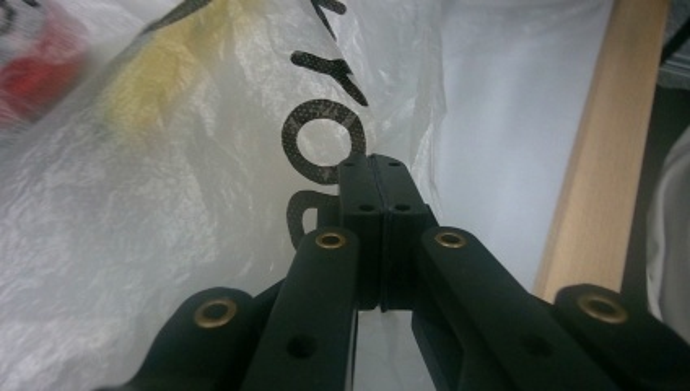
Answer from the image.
[request] Taking 0.2m as the threshold, is the thin bag seen at (204,204) beyond it from the camera? (Y/N)
[reply] N
[request] How far would I have to move to get from the thin bag seen at (204,204) to the surface at (518,118) in a straight line, in metres? Number only.
[reply] 0.171
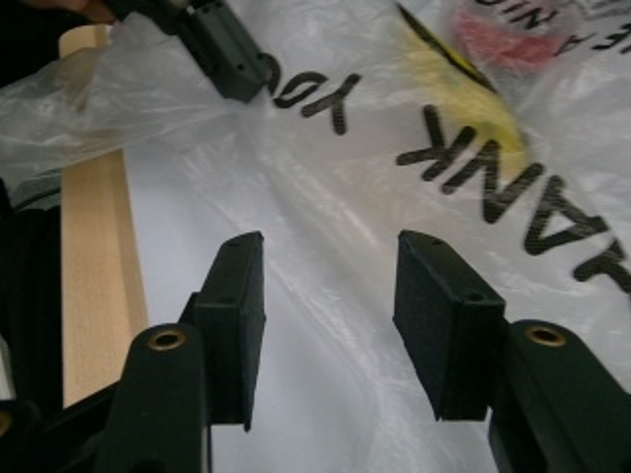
[request] Taking 0.03m as the threshold, is the surface at (156,383) beyond it from the camera? (Y/N)
[reply] Y
[request] How far would I have to move to get from the surface at (369,428) to the surface at (300,253) in a straight line, in metres? Number only.
[reply] 0.084
